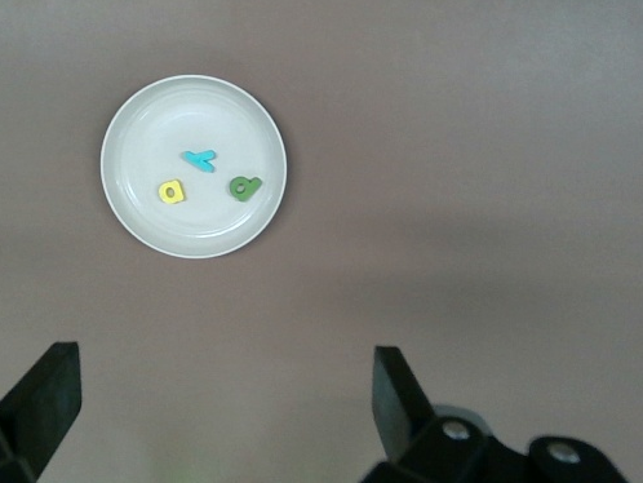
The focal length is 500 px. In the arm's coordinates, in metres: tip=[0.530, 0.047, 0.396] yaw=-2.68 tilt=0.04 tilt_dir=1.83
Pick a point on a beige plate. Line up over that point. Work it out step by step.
Beige plate: pixel (134, 202)
Going straight down, the gripper lands at: (253, 172)
Offset right in the image ≈ -0.134 m
Offset up in the image ≈ -0.031 m
Image right, in the arm's axes = (cos(yaw), sin(yaw)) = (cos(-2.68), sin(-2.68)) = (-0.895, -0.445)
Image up, in the arm's axes = (-sin(yaw), cos(yaw)) = (0.445, -0.895)
Move = offset right × image right + offset up × image up = -0.134 × (-0.895, -0.445) + (-0.031) × (0.445, -0.895) = (0.106, 0.087) m
Target = tip + move = (0.530, 0.047) + (0.106, 0.087) = (0.636, 0.134) m
Distance to move = √(0.106² + 0.087²) = 0.137 m
Lined up already (within 0.02 m)? 0.137 ≥ 0.02, so no
